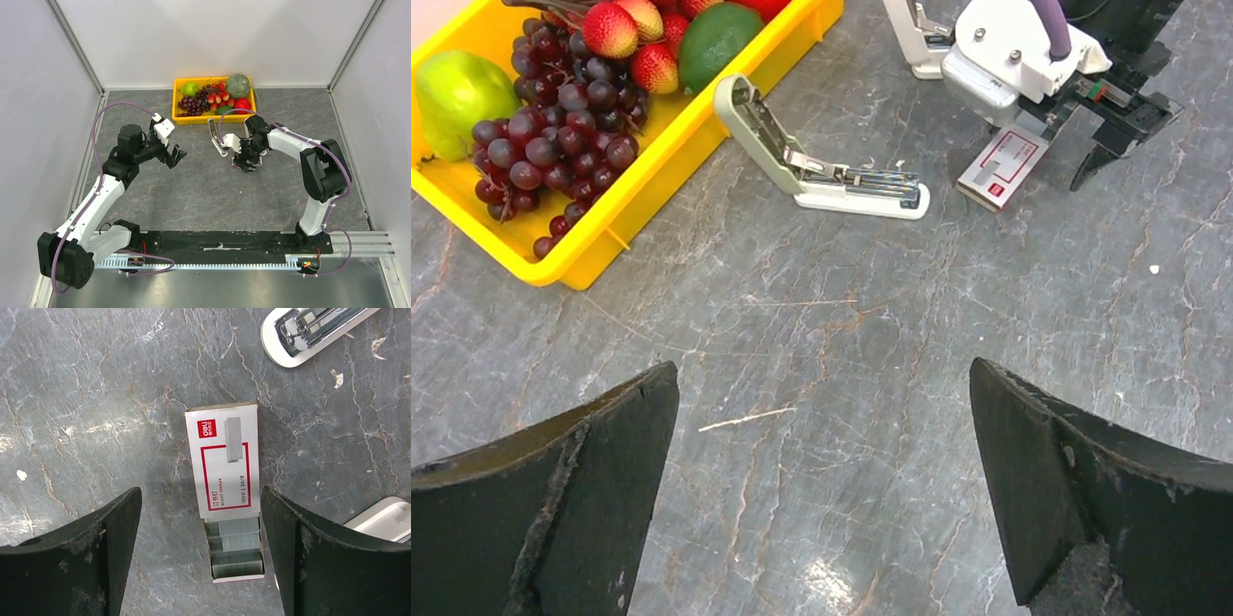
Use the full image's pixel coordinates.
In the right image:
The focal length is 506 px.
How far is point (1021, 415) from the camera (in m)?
0.109
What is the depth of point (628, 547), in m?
0.112
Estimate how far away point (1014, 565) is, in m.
0.115
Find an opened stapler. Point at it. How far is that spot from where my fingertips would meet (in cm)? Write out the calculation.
Where the fingertips would meet: at (821, 375), depth: about 14.9 cm
Opened stapler: at (822, 174), depth: about 37.0 cm
Forward = object depth - fingertip depth = 37.0 - 14.9 = 22.1 cm
Right of the fingertips: about -0.3 cm
Down from the fingertips: about -11.9 cm
Distance = sqrt(forward^2 + right^2 + down^2) = sqrt(22.1^2 + (-0.3)^2 + (-11.9)^2) = 25.1 cm
